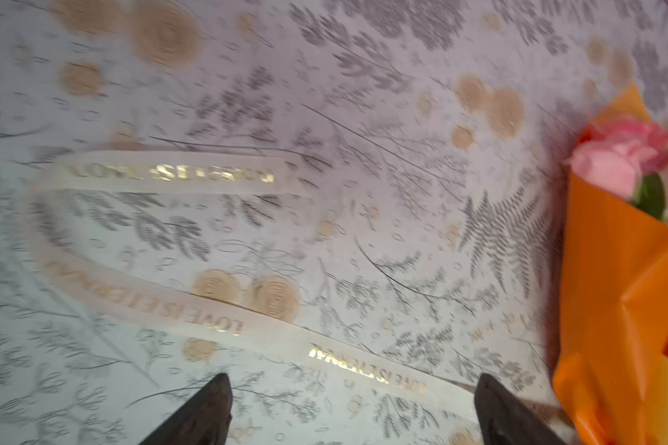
**The gripper should line up with the orange paper at (x=647, y=409); which way should it move sideways? Format: JSON**
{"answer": "right"}

**If the cream lettered ribbon at (x=139, y=301) were picked up and set down at the orange paper at (x=647, y=409), which way would it have moved across the image: left or right? Format: JSON**
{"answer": "right"}

**Moving 0.09 m along the pointing direction, do the gripper's fingertips undershoot the orange paper at (x=647, y=409)? Format: JSON**
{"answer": false}

**Would the fingertips end up beyond the cream lettered ribbon at (x=139, y=301) if the gripper moved forward exactly 0.1 m? Format: JSON**
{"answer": true}

**To get the cream lettered ribbon at (x=139, y=301) to the orange paper at (x=647, y=409), which way does it have to go in the frame: down or up? Format: JSON**
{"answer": "down"}

